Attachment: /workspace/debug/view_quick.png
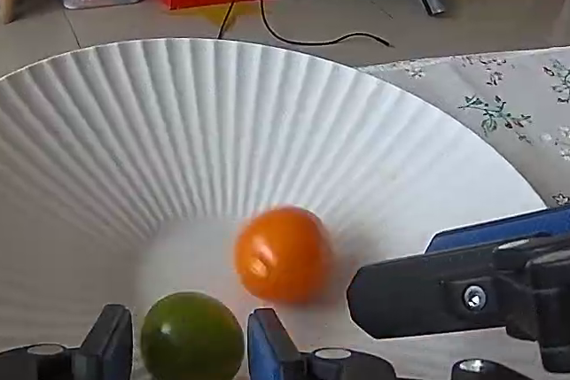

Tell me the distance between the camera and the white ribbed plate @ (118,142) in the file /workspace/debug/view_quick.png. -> Roughly 0.235 m.
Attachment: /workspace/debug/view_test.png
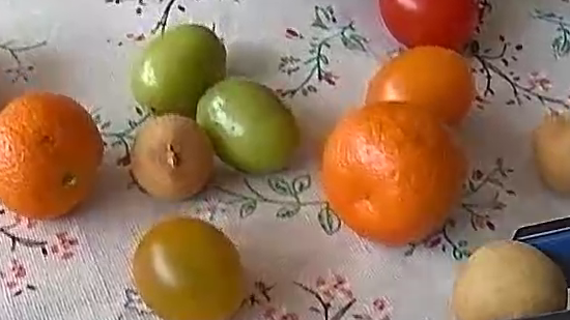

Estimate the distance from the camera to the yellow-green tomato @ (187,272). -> Roughly 0.193 m.
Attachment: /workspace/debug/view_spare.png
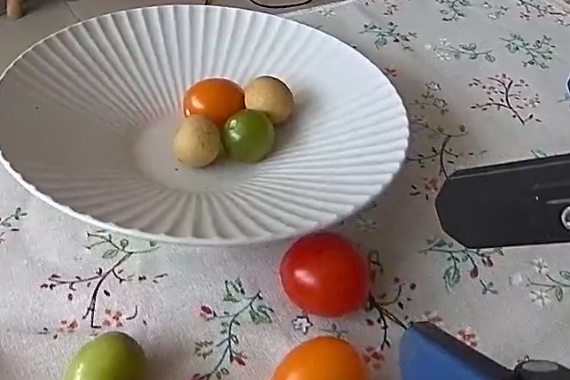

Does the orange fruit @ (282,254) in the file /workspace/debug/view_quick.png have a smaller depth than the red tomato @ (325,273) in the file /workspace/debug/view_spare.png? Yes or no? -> Yes.
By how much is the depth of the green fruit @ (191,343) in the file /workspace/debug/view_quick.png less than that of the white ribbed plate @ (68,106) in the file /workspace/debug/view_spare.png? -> 0.198 m.
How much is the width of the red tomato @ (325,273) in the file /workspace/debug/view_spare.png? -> Roughly 0.036 m.
